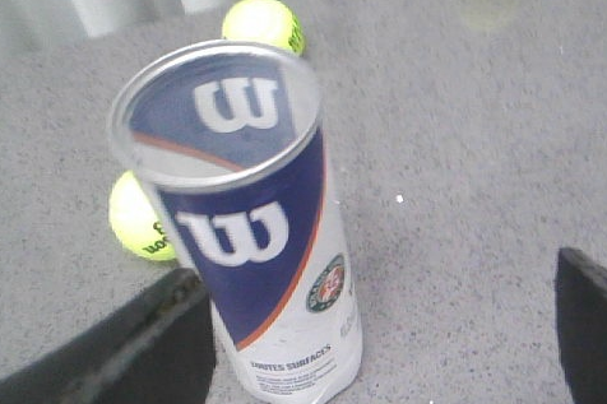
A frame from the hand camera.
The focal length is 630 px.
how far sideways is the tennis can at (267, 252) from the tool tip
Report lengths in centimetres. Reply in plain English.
The lateral offset of the tennis can at (267, 252) from the gripper fingertips is 3.9 centimetres left.
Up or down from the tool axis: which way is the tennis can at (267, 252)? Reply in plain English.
In gripper coordinates, the vertical direction toward the tennis can at (267, 252) is down.
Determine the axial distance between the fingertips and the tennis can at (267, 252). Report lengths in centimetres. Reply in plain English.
Moving straight along its axis, the tool tip reaches the level of the tennis can at (267, 252) after 10.5 centimetres.
